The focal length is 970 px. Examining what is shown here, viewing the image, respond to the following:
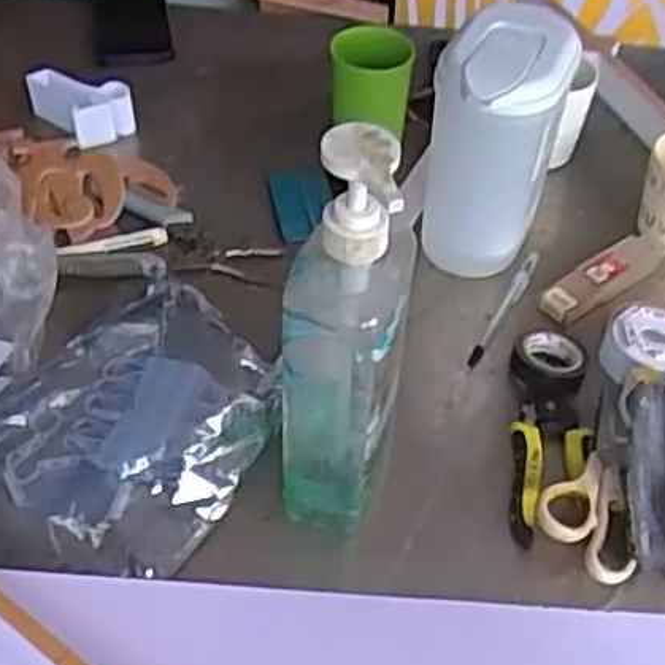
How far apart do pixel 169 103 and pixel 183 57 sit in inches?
3.45

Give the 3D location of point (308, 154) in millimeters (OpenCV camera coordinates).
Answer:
(-22, -171, 958)

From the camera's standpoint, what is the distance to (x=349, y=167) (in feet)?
1.57

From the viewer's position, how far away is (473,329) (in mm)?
809

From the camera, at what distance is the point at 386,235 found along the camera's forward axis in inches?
20.56

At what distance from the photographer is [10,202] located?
756mm

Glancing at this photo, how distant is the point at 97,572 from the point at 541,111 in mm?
459

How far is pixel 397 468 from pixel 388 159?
0.29 meters

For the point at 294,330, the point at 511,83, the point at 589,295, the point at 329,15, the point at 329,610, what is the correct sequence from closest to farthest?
the point at 294,330
the point at 329,610
the point at 511,83
the point at 589,295
the point at 329,15

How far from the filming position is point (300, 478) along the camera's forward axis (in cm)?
62.7

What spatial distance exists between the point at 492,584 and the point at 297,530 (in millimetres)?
138

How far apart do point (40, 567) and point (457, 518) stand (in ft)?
0.94

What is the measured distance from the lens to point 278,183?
89.5cm

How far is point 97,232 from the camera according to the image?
2.884ft

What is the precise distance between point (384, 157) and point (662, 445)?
323mm

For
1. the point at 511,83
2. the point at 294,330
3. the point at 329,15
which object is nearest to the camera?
the point at 294,330

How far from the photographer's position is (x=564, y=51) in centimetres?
74.6

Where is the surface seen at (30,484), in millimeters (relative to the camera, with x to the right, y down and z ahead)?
(-209, 106, 682)

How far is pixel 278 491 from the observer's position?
0.67 metres

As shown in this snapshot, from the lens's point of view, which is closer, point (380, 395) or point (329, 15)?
point (380, 395)

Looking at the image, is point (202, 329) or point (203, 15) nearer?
point (202, 329)

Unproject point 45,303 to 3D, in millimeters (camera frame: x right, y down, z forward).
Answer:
(-216, -21, 751)
